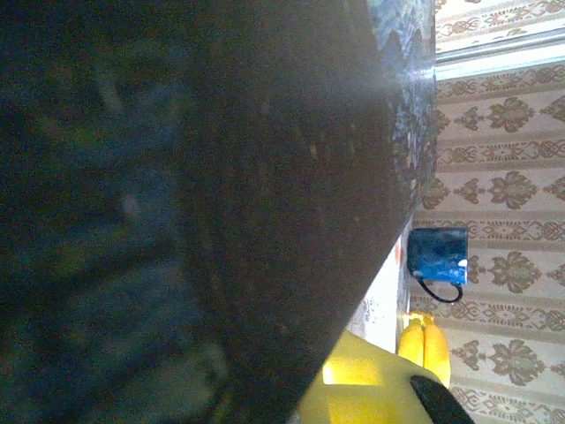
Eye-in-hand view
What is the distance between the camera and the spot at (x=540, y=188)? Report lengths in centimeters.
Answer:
About 57 centimeters
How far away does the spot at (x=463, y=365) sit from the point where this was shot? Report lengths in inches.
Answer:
About 22 inches
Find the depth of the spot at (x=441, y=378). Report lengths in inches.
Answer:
About 17 inches
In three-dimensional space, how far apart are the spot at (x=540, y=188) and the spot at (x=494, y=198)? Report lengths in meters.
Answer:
About 0.07 meters
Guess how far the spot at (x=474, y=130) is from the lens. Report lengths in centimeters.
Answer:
About 64 centimeters
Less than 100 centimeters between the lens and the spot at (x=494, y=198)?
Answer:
Yes
